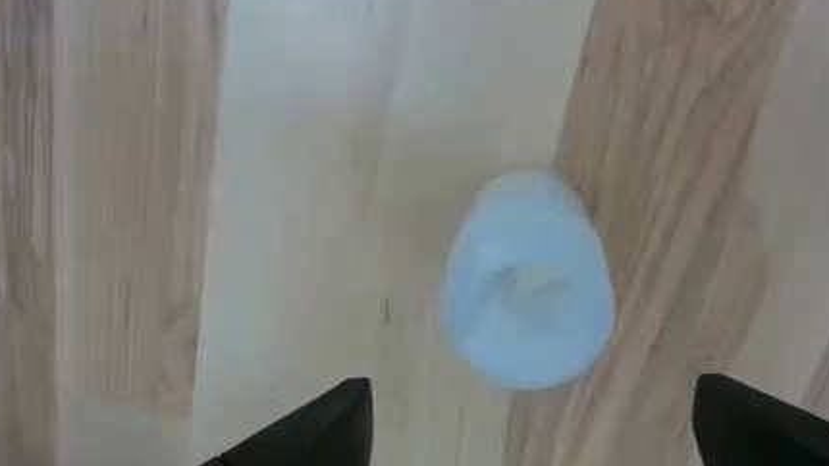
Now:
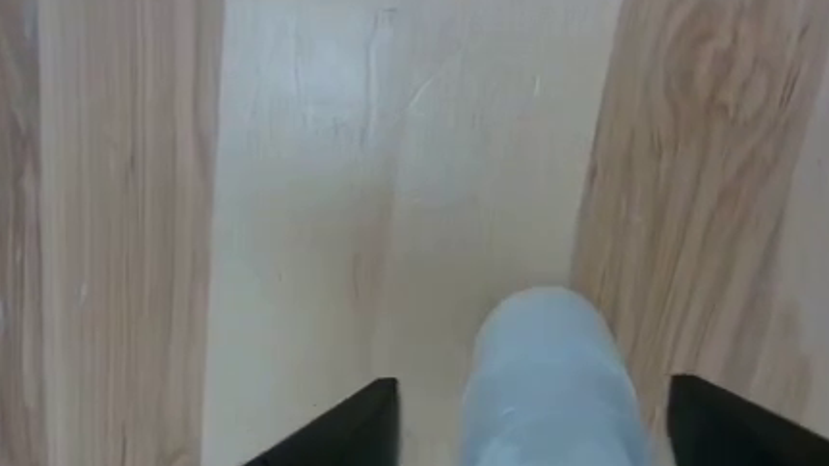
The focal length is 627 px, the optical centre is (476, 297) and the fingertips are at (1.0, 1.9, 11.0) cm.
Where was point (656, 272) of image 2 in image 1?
[636, 160]
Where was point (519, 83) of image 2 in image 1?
out of view
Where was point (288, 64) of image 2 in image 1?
out of view
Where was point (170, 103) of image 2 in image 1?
out of view
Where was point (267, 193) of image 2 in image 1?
[272, 73]
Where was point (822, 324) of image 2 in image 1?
[783, 220]
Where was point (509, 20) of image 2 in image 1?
out of view
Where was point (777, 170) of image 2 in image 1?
[756, 72]
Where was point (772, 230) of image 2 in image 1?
[746, 129]
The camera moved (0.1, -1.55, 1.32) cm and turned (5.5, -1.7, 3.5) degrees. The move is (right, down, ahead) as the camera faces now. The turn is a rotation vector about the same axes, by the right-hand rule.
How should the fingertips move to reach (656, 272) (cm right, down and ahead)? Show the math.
In image 1: (636, 160)
Lens distortion: small
With the camera's turn undone = (636, 160) rotated by (-5.5, 1.7, -3.5) degrees = (646, 211)
Parallax in y = 211 - 272 = -61 px
Pixels from centre = 211 - 297 = -86 px
Depth = (focal length * move down - pixels from centre * move ahead) / parallax = (627 * (-1.55) - (-86) * 1.32) / (-61) = (-971.85 - (-113.52)) / (-61) = -858.33 / (-61) = 14.1 cm
Right of the camera = (x - centre x) * depth / focal length = (656 - 476) * 14.1 / 627 = 4.0 cm
Down from the camera = (y - centre y) * depth / focal length = (272 - 297) * 14.1 / 627 = -0.6 cm
From the fingertips = (right, down, depth) - fingertips = (4.0, -0.6, 14.1) - (1.0, 1.9, 11.0) = (3.0, -2.5, 3.1) cm
If I closed now, would that point be between the fingertips? no
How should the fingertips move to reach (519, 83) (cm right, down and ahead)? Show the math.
In image 1: out of view, so can't triangulate
Depth: about 13.9 cm
Right of the camera = (x - centre x) * depth / focal length = (519 - 476) * 13.9 / 627 = 1.0 cm
Down from the camera = (y - centre y) * depth / focal length = (83 - 297) * 13.9 / 627 = -4.7 cm
From the fingertips = (right, down, depth) - fingertips = (1.0, -4.7, 13.9) - (1.0, 1.9, 11.0) = (0.0, -6.6, 2.9) cm
If I closed now, would that point be between the fingertips? no
